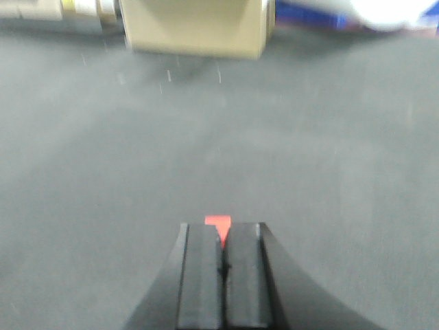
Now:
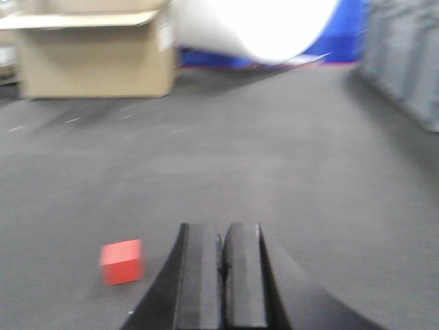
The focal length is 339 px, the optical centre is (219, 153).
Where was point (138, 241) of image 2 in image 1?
[228, 217]
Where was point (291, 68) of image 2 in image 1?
[404, 33]
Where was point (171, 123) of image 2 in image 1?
[263, 91]
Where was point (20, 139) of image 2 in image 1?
[122, 91]
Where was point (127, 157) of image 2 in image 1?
[218, 125]
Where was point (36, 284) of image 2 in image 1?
[138, 242]
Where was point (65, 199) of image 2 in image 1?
[162, 161]
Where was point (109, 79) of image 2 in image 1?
[205, 35]
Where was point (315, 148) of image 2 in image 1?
[423, 141]
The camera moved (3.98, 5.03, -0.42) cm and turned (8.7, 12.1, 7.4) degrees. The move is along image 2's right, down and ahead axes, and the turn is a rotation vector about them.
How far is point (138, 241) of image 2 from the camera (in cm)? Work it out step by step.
Match in image 1: (228, 217)
Lens distortion: small
With the camera's turn undone = (228, 217) rotated by (-8.7, -12.1, -7.4) degrees = (167, 277)
Parallax in y = 277 - 241 = 36 px
Pixels from centre = 277 - 153 = 124 px
Depth = (focal length × move down - pixels from centre × move ahead) / parallax = (339 × 5.03 - 124 × (-0.42)) / 36 = (1705.17 - (-52.08)) / 36 = 1757.25 / 36 = 48.8 cm
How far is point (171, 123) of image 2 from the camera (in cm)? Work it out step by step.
Match in image 1: (263, 91)
Lens distortion: small
With the camera's turn undone = (263, 91) rotated by (-8.7, -12.1, -7.4) degrees = (186, 143)
Parallax in y = 143 - 123 = 20 px
Pixels from centre = 143 - 153 = -10 px
Depth = (focal length × move down - pixels from centre × move ahead) / parallax = (339 × 5.03 - (-10) × (-0.42)) / 20 = (1705.17 - 4.2) / 20 = 1700.97 / 20 = 85.0 cm
